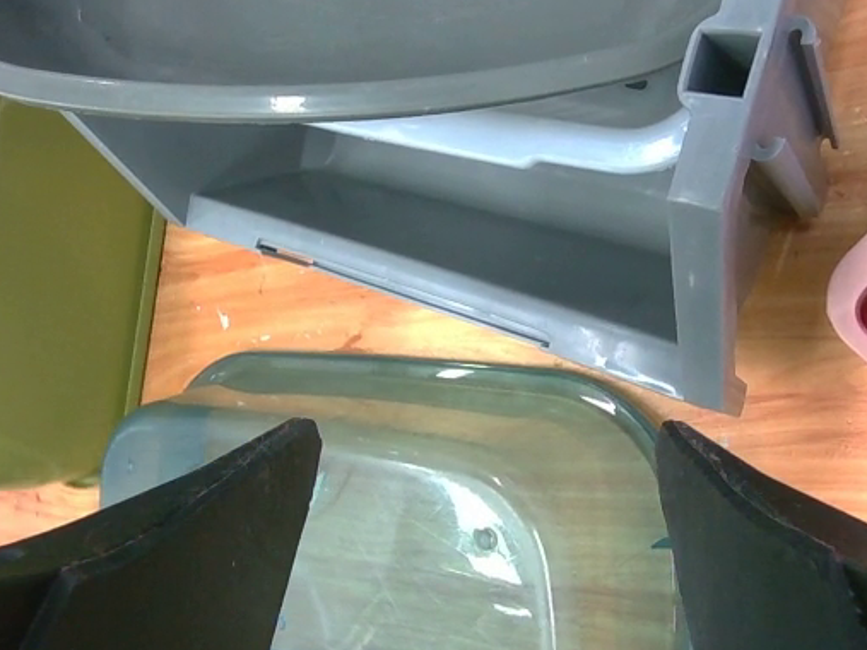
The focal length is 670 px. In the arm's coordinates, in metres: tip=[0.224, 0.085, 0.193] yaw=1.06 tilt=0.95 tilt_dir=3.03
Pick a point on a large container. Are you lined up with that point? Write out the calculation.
Large container: pixel (623, 272)
Going straight down, the gripper lands at: (684, 386)
Offset right in the image ≈ -0.015 m
Offset up in the image ≈ 0.050 m
Image right, in the arm's axes = (cos(yaw), sin(yaw)) = (cos(1.06), sin(1.06)) = (0.489, 0.872)
Image up, in the arm's axes = (-sin(yaw), cos(yaw)) = (-0.872, 0.489)
Move = offset right × image right + offset up × image up = -0.015 × (0.489, 0.872) + 0.050 × (-0.872, 0.489) = (-0.051, 0.011) m
Target = tip + move = (0.224, 0.085) + (-0.051, 0.011) = (0.173, 0.096) m
Length of the move = √((-0.051)² + 0.011²) = 0.052 m
Lined up (within 0.02 m)? 0.052 ≥ 0.02, so no
